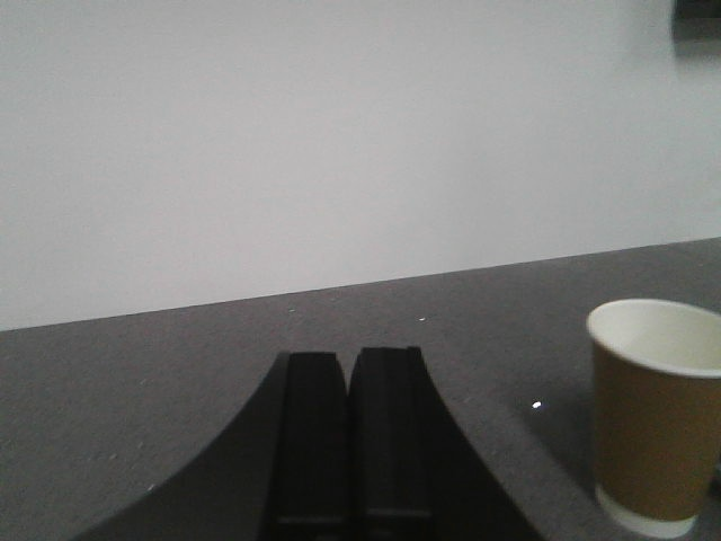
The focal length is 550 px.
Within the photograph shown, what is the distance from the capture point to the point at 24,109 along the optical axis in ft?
1.897

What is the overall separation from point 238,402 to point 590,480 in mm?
285

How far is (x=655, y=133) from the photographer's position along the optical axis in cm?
75.6

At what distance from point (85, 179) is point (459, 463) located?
0.623 meters

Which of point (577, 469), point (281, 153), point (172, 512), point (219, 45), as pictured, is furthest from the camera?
point (281, 153)

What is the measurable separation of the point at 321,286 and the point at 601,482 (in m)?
0.416

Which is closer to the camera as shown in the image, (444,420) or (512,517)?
(512,517)

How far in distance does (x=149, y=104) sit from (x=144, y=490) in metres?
0.394

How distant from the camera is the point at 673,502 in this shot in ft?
1.115

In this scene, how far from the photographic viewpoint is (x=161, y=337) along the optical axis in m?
0.606

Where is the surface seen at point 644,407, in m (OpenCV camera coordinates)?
(0.168, 0.091, 0.318)

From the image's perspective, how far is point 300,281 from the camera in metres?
0.711

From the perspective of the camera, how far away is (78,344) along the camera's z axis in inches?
23.55

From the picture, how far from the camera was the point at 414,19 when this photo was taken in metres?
0.639

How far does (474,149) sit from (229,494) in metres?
0.678

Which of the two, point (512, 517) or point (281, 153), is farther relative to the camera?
point (281, 153)

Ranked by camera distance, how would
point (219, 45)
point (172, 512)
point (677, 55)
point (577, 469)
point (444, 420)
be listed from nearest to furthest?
point (172, 512), point (444, 420), point (577, 469), point (219, 45), point (677, 55)

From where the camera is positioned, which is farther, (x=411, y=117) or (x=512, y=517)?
(x=411, y=117)

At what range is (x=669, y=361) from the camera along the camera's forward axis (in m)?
0.366

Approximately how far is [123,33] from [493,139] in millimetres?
444

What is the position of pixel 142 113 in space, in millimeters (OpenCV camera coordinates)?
(-223, -145, 606)

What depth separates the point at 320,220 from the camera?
691 millimetres

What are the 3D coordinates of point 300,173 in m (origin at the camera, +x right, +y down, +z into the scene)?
(-0.058, -0.089, 0.666)
